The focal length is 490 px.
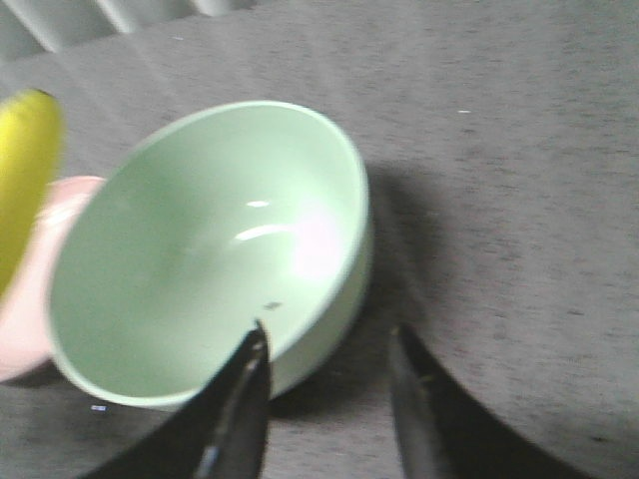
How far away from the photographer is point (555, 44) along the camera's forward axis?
1.280 feet

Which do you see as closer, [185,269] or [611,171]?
[611,171]

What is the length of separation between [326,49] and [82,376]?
384 millimetres

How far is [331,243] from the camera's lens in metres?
0.322

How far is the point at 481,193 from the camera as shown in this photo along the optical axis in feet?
1.085

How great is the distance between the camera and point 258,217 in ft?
1.173

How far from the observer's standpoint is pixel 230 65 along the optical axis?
0.549 m

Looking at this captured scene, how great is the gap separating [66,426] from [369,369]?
0.710 feet

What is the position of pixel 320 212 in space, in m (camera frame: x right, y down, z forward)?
(-0.002, -0.012, 0.330)

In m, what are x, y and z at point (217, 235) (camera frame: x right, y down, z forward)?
(-0.078, 0.004, 0.360)

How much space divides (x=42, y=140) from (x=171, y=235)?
123 millimetres

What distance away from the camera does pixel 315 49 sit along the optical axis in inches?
20.00

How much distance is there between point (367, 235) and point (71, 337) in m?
0.175

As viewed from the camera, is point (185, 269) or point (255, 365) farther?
point (185, 269)

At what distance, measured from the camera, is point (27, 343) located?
1.287 feet

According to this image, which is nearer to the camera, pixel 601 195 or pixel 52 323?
pixel 52 323

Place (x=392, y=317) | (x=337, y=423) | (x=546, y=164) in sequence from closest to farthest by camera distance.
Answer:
(x=337, y=423)
(x=392, y=317)
(x=546, y=164)

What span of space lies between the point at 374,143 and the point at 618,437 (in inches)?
10.05

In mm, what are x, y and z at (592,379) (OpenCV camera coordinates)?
(132, 74, 242)

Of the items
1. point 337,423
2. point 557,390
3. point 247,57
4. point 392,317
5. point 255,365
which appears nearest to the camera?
point 255,365

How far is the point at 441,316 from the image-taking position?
28.9 cm

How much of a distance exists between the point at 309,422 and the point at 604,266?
0.611 feet

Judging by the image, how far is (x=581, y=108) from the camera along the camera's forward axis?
1.128ft
